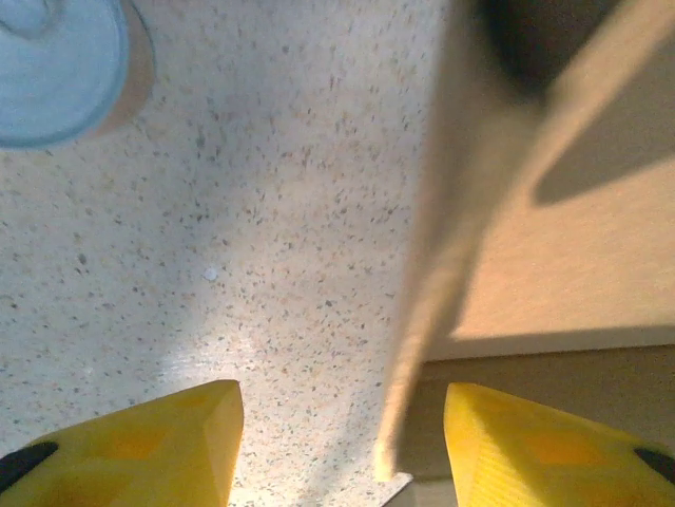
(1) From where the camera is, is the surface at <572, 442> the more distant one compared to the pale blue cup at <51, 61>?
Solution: No.
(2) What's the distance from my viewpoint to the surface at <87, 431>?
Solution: 6.7 cm.
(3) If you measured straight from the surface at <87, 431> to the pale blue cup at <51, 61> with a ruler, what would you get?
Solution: 12.4 cm.
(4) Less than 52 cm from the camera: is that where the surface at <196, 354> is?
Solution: Yes.
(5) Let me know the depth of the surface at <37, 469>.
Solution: 5.8 cm.
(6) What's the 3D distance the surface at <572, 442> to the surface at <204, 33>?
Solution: 21.1 cm.
